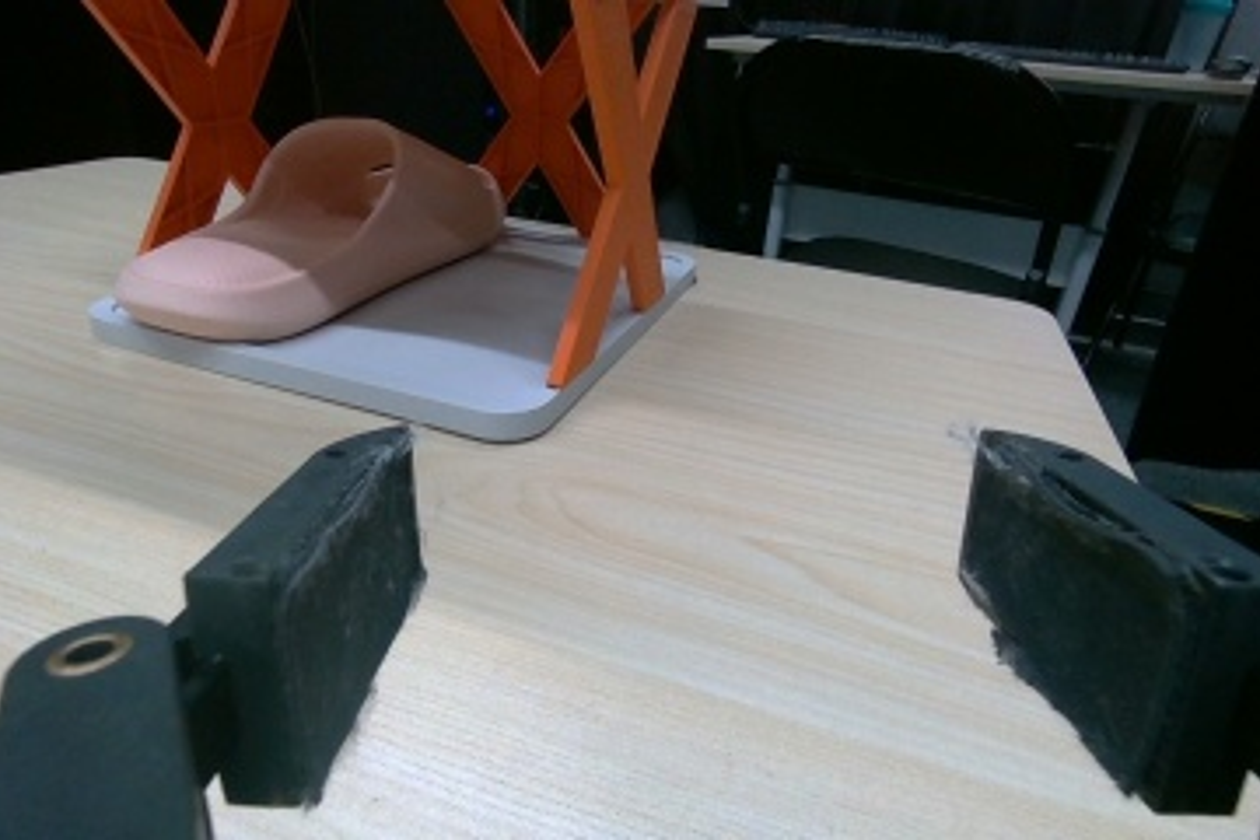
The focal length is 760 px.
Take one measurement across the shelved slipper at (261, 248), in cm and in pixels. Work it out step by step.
True size ≈ 18.4 cm
Edge pixels: (126, 311), (453, 159)
Size in the image = √((453 − 126)² + (311 − 159)²) = 361 px
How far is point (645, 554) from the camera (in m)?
0.242
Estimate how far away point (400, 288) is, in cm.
40.7
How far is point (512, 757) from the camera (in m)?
0.174
